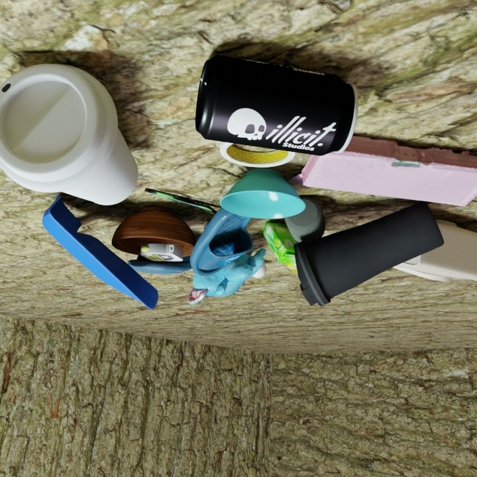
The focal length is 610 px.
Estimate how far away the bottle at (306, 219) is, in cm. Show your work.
Edge pixels: (302, 198), (320, 238)
Real size across the view: about 7.1 cm
Apparent size = sqrt((320 - 302)^2 + (238 - 198)^2) = 44 px
Depth = focal length * real size / apparent size = 610 * 7.1 / 44 = 98.4 cm
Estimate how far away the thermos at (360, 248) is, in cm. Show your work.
Edge pixels: (298, 278), (439, 230)
Real size across the view: about 22.8 cm
Apparent size = sqrt((439 - 298)^2 + (278 - 230)^2) = 149 px
Depth = focal length * real size / apparent size = 610 * 22.8 / 149 = 93.3 cm
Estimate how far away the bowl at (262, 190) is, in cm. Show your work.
Edge pixels: (220, 204), (305, 204)
Real size across the view: about 12.2 cm
Apparent size = 305 - 220 = 85 px
Depth = focal length * real size / apparent size = 610 * 12.2 / 85 = 87.6 cm
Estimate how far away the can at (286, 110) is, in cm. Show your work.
Edge pixels: (197, 94), (355, 121)
Real size across the view: about 15.6 cm
Apparent size = sqrt((355 - 197)^2 + (121 - 94)^2) = 160 px
Depth = focal length * real size / apparent size = 610 * 15.6 / 160 = 59.5 cm
